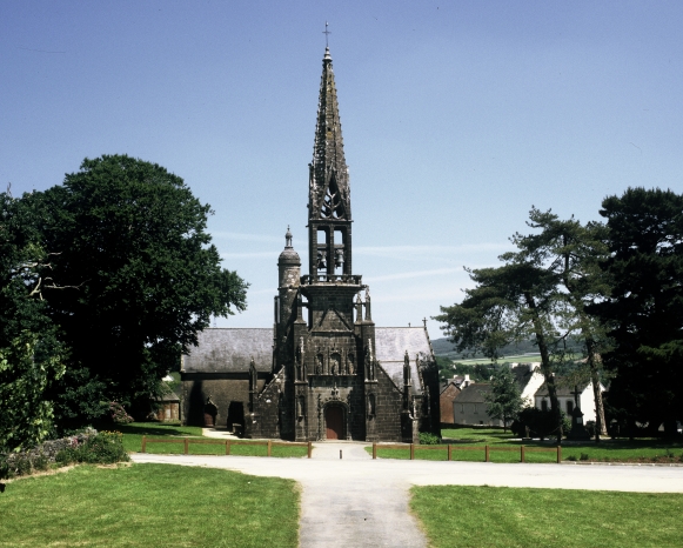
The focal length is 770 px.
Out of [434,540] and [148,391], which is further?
[148,391]

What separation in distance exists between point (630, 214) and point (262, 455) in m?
31.7

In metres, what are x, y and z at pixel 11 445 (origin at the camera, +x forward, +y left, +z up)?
(14.68, 6.28, -3.25)

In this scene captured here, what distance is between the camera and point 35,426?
14.9 m

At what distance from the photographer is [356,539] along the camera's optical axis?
18.1 m

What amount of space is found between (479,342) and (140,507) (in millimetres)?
37583

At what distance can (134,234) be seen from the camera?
1870 inches

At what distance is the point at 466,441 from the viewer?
54813 millimetres

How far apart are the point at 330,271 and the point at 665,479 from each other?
29298 mm

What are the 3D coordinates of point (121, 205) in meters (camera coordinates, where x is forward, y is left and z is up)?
(47.31, 13.52, 4.23)

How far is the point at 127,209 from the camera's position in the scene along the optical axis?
152ft

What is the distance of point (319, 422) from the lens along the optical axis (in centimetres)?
5257

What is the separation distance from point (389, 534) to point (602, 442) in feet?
117

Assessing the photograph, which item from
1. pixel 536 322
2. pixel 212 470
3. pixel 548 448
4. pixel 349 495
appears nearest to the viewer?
pixel 349 495

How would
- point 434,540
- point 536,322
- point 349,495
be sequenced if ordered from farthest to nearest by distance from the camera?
point 536,322 > point 349,495 > point 434,540

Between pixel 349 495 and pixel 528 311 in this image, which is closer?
pixel 349 495

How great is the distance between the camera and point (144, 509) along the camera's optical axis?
825 inches

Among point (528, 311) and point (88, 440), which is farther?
point (528, 311)

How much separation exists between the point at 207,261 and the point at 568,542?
37.7 meters

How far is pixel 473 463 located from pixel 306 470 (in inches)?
331

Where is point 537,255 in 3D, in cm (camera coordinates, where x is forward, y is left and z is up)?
(5451, -1399, 130)

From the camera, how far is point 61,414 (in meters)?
41.8

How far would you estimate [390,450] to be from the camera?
4186 centimetres
